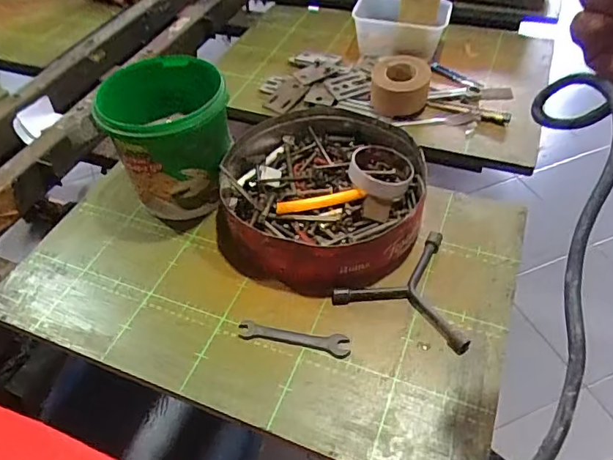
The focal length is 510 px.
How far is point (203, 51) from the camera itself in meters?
1.121

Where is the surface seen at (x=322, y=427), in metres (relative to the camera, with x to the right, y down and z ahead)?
(0.016, 0.193, 0.494)

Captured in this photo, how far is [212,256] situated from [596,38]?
0.480 metres

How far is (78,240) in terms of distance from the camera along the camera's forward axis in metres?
0.666

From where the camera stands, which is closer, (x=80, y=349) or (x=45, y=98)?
(x=80, y=349)

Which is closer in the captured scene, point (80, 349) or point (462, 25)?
point (80, 349)

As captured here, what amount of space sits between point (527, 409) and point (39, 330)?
1.304m

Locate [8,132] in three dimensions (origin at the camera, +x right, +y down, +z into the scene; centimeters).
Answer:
(-48.9, -15.9, 81.1)

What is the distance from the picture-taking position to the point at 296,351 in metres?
0.549

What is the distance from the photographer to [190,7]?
0.998 metres

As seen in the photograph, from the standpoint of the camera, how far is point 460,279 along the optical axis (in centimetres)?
60.5

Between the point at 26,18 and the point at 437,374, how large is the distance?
1241 millimetres

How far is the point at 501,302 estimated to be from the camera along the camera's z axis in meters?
0.582

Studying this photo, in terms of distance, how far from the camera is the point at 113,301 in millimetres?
605

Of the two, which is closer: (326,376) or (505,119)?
(326,376)

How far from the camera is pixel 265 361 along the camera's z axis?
1.785 ft

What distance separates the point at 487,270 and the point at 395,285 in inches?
4.44

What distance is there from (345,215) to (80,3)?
0.882 meters

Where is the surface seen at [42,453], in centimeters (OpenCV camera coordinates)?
(-25.6, 21.6, 48.0)

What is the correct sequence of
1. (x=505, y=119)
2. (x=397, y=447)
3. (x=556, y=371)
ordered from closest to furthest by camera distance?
1. (x=397, y=447)
2. (x=505, y=119)
3. (x=556, y=371)

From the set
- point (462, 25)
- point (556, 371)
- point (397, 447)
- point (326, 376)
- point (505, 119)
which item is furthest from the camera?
point (556, 371)

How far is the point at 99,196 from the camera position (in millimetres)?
717

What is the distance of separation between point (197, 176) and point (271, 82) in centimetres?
32.4
